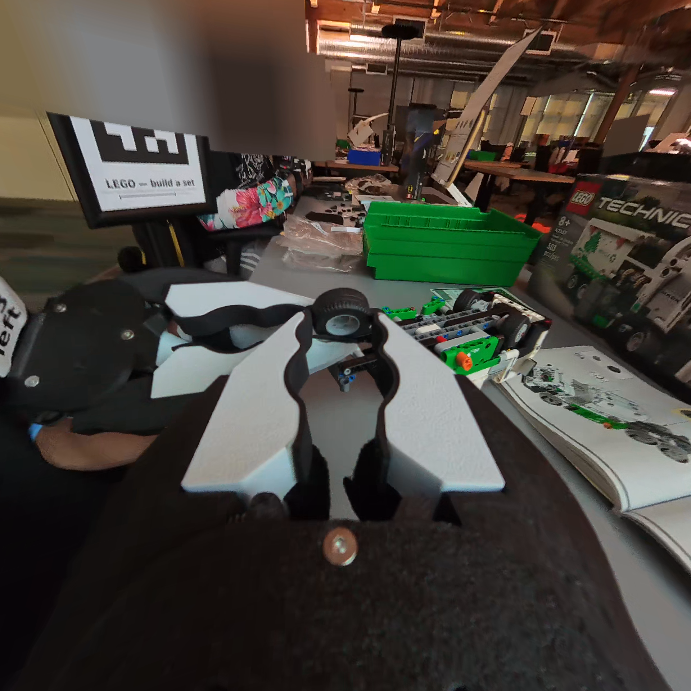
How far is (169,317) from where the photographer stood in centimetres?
16.6

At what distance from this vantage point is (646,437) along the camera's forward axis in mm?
252

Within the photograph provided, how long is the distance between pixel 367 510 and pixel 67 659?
189 millimetres

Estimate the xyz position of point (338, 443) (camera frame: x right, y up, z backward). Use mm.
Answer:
(-6, -85, -251)

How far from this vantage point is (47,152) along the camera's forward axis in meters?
2.726

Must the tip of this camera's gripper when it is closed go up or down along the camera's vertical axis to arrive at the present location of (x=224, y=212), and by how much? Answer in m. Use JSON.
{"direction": "up", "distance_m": 0.400}

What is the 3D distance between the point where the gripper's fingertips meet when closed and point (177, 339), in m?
0.097

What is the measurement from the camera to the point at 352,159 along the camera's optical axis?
103.57 inches

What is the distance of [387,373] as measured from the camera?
0.101 metres

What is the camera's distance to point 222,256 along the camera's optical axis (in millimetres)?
1083

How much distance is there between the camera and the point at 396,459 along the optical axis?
0.069 metres

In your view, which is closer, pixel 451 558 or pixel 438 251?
pixel 451 558

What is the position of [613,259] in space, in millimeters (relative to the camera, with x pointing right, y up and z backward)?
(355, 114, -384)

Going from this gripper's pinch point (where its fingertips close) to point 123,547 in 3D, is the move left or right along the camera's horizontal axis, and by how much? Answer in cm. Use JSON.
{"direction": "left", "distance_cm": 4.0}

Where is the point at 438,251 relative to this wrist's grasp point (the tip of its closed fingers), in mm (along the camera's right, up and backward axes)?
(164, 150, -355)

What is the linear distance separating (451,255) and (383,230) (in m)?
0.130

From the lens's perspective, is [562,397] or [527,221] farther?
[527,221]

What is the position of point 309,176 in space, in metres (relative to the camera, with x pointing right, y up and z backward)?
(-0.166, 0.783, -1.344)

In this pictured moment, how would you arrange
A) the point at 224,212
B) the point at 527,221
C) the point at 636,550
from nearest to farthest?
the point at 636,550, the point at 224,212, the point at 527,221

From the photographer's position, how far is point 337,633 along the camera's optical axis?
41 millimetres

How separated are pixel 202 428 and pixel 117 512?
0.075 feet

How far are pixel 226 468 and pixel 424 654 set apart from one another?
48mm

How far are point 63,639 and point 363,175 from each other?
3097mm

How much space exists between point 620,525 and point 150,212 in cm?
73.1

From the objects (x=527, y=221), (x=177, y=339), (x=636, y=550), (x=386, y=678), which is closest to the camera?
(x=386, y=678)

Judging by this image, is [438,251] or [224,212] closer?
[438,251]

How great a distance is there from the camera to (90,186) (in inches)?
17.25
